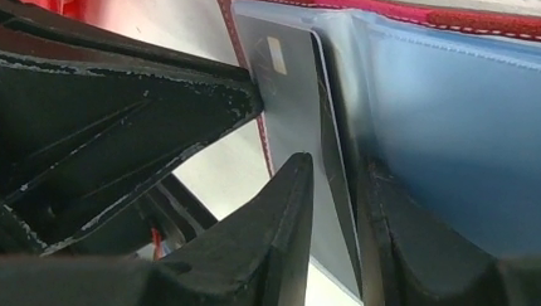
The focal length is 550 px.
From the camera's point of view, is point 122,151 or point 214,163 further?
point 214,163

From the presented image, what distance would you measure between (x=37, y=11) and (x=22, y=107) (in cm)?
3.3

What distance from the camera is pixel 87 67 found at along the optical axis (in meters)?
0.161

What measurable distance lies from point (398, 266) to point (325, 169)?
9.0cm

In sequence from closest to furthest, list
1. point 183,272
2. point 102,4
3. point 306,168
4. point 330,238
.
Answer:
point 183,272 → point 306,168 → point 330,238 → point 102,4

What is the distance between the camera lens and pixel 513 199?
0.108m

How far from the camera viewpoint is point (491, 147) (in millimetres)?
107

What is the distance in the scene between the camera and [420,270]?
71mm

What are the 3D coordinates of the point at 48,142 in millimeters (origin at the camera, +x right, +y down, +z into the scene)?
(-65, -4, 173)

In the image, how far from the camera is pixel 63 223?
0.182m

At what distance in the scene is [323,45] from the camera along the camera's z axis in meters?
0.142

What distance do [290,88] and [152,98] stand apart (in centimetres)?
4.3

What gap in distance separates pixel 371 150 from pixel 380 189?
0.035m

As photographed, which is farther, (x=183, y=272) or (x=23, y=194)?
(x=23, y=194)

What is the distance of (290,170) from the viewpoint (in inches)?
5.10

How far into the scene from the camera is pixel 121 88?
0.170 m

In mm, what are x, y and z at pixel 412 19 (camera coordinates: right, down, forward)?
(31, -29, 114)

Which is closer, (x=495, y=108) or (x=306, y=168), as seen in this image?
(x=495, y=108)

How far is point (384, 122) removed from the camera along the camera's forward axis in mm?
136

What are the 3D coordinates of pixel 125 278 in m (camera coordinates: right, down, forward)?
(-0.009, 0.008, 0.036)

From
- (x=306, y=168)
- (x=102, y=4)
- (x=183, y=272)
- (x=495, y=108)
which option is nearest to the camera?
(x=183, y=272)

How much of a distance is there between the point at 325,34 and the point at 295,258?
2.38 inches

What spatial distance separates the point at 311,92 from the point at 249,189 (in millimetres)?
129
